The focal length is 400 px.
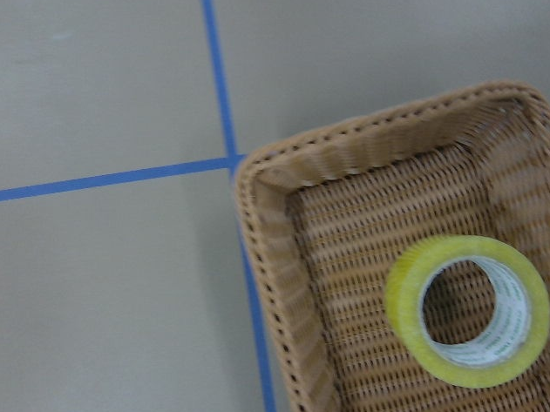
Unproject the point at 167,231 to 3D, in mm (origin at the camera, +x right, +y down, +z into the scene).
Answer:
(-99, 23, 375)

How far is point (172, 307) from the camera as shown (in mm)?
372

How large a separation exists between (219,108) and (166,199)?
9.8 cm

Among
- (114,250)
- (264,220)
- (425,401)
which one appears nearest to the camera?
(264,220)

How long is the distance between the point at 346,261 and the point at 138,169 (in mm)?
209

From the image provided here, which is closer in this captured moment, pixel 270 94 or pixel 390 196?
pixel 390 196

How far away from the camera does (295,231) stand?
14.03 inches

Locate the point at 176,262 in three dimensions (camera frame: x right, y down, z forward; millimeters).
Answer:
(-91, 52, 374)

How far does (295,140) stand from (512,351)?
22.0 centimetres

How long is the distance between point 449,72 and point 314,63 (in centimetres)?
12.3

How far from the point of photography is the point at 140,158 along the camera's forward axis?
0.380m

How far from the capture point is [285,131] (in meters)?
0.374

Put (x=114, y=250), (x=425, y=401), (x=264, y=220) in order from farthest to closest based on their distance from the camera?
(x=114, y=250), (x=425, y=401), (x=264, y=220)

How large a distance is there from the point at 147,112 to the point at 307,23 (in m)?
0.171

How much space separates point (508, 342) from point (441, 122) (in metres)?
0.173

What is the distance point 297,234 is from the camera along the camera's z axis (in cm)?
35.5

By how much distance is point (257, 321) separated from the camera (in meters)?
0.367

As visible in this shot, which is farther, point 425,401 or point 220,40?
point 220,40

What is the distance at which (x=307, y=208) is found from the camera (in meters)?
0.356

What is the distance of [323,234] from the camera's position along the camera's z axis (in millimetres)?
353

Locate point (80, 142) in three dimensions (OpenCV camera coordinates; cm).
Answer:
(-18.4, -6.0, 38.4)

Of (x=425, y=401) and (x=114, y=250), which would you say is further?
(x=114, y=250)

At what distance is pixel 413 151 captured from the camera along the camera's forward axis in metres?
0.346
